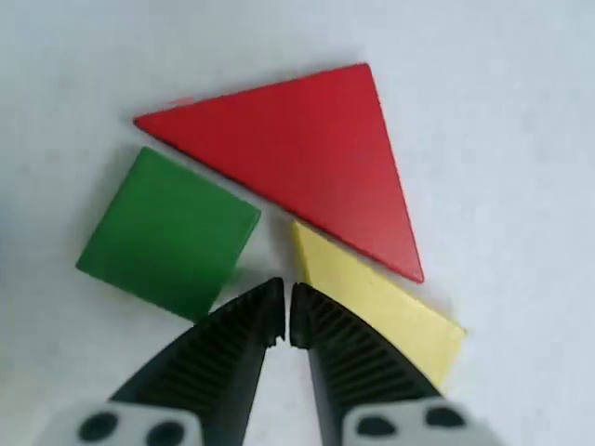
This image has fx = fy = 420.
point-to-point distance pixel (576, 244)–pixel (26, 253) (cm): 17.8
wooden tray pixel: not found
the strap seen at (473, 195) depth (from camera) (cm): not found
estimated depth of the green square (cm): 10.8
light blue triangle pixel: can't see any light blue triangle
distance from camera to pixel (390, 214) (cm): 12.7
depth at the red triangle seen at (297, 153) (cm): 11.7
